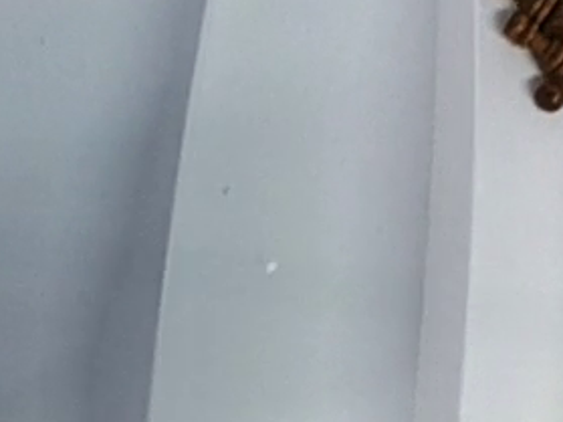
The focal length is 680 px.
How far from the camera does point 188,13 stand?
0.216 metres

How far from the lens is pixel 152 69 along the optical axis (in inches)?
8.23

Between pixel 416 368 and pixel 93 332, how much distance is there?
98mm

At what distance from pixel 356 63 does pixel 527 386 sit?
12.1cm

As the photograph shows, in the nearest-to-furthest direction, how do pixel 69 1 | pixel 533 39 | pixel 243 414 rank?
pixel 243 414, pixel 69 1, pixel 533 39

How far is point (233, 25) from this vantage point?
0.218 meters

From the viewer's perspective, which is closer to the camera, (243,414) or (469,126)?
(243,414)

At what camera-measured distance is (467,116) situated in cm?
21.1

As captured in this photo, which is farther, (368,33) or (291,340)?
(368,33)

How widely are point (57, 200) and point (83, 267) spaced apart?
0.022 meters

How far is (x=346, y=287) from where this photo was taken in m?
0.204

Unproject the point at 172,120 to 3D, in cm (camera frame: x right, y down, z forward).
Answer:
(-3.3, -2.8, 20.6)

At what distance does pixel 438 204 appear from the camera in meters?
0.212

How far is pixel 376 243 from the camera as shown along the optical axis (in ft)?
0.685

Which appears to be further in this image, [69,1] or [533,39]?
[533,39]

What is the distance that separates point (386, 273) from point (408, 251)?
10mm

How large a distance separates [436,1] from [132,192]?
12.7cm

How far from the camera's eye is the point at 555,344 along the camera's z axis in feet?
0.700

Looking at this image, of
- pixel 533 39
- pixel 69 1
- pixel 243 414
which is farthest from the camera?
pixel 533 39

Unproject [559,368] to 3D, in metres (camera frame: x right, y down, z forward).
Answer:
(0.094, 0.051, 0.212)

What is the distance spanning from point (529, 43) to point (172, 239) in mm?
145

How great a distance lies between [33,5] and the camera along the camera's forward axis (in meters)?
0.207

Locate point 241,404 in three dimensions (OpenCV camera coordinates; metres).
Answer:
(-0.012, 0.056, 0.190)
